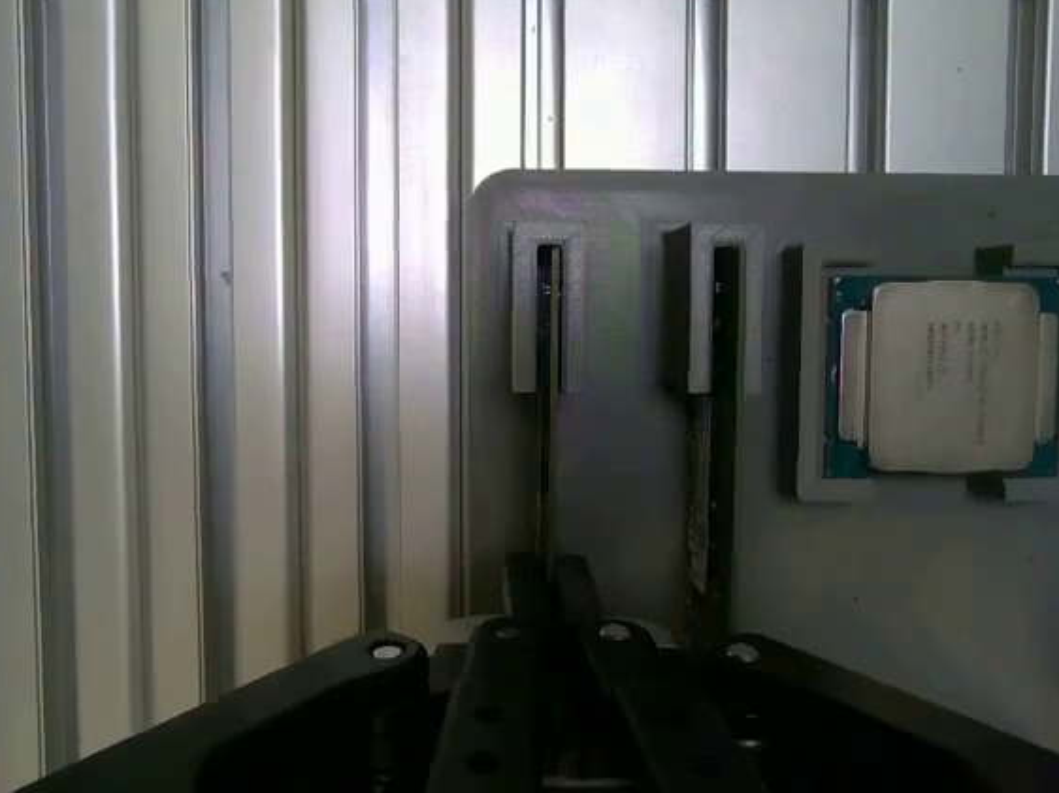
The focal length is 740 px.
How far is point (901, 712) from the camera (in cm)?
8.4
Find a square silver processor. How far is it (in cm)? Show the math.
Pixel: (952, 396)
Edges: (953, 281), (953, 473)
Apparent size = 473 − 281 = 192 px
Real size ≈ 4.2 cm
Depth = focal length × real size ÷ apparent size = 740 × 4.2 ÷ 192 = 16.2 cm
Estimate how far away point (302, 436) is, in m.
0.179
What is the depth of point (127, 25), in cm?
17.5
